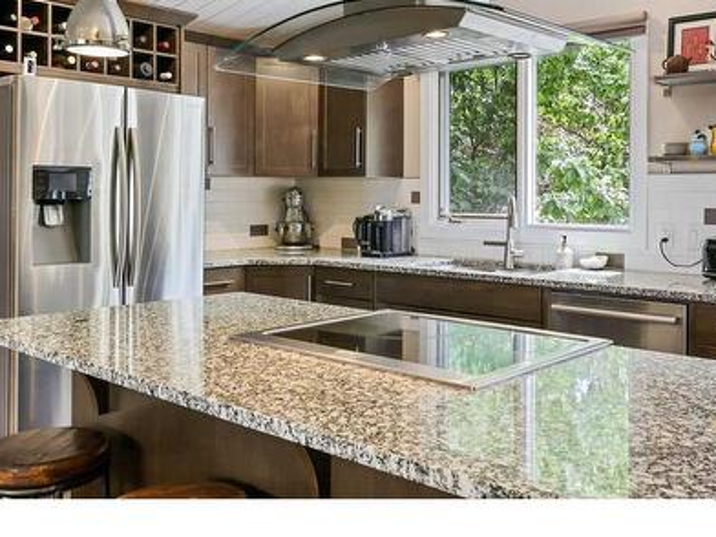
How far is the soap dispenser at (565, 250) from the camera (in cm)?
388.1
